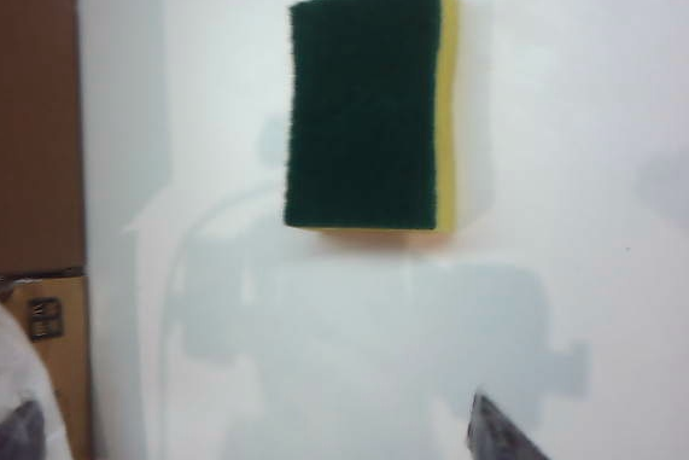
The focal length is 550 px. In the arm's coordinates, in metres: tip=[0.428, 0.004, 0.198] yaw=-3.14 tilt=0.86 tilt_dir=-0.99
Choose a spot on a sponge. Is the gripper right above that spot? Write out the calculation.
Sponge: pixel (373, 47)
Where the gripper would land: (495, 325)
Gap right in the image ≈ -0.039 m
Gap up in the image ≈ 0.116 m
Image right, in the arm's axes = (cos(yaw), sin(yaw)) = (cos(-3.14), sin(-3.14)) = (-1.000, -0.002)
Image up, in the arm's axes = (-sin(yaw), cos(yaw)) = (0.002, -1.000)
Move = gap right × image right + gap up × image up = -0.039 × (-1.000, -0.002) + 0.116 × (0.002, -1.000) = (0.039, -0.116) m
Target = tip + move = (0.428, 0.004) + (0.039, -0.116) = (0.467, -0.112) m
Length of the move = √(0.039² + (-0.116)²) = 0.122 m
Lined up (within 0.02 m)? 0.122 ≥ 0.02, so no
